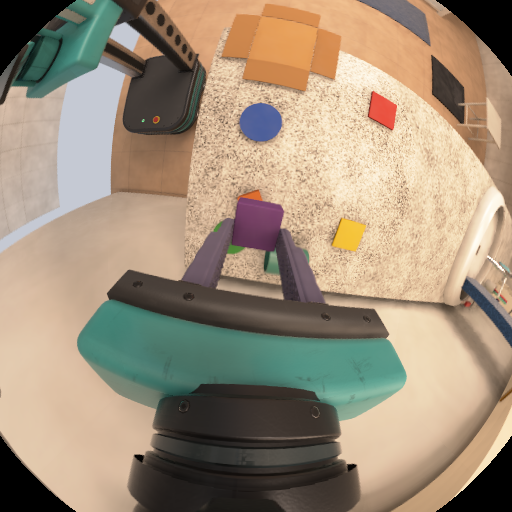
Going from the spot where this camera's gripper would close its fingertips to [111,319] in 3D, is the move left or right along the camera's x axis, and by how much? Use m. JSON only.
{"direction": "left", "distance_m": 0.050}

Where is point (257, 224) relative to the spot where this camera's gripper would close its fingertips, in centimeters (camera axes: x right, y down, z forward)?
(0.2, -0.8, -1.0)

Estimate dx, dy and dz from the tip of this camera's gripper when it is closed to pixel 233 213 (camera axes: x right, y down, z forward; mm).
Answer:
(-53, -75, 229)

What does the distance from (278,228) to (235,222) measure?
0.151 feet

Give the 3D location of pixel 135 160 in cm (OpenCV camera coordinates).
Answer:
(-95.0, -75.3, 114.1)

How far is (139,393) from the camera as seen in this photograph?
1.77 inches

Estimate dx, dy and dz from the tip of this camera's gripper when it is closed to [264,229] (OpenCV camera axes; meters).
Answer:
(0.010, -0.003, -0.007)

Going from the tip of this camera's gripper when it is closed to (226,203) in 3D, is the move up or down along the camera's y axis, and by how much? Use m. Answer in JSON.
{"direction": "up", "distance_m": 0.097}

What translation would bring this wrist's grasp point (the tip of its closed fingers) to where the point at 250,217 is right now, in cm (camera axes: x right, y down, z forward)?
(-0.5, -1.5, -1.3)

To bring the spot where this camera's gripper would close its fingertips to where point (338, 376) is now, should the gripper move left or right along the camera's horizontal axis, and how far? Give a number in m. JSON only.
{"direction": "right", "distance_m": 0.028}

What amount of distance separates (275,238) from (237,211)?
0.166 ft

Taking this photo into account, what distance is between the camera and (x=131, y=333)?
0.048m

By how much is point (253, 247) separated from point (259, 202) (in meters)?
0.051

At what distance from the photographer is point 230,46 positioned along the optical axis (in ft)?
0.749

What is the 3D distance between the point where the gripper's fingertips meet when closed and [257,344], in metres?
0.159

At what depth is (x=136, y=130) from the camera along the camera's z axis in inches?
32.22

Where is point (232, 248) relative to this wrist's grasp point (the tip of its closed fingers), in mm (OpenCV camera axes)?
(-58, 6, 264)

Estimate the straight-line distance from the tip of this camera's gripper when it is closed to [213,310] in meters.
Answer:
0.147

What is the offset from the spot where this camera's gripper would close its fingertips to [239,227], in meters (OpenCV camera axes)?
(-0.017, -0.005, -0.008)

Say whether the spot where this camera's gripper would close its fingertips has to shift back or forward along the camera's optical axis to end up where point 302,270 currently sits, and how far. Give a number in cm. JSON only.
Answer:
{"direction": "back", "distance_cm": 7.9}
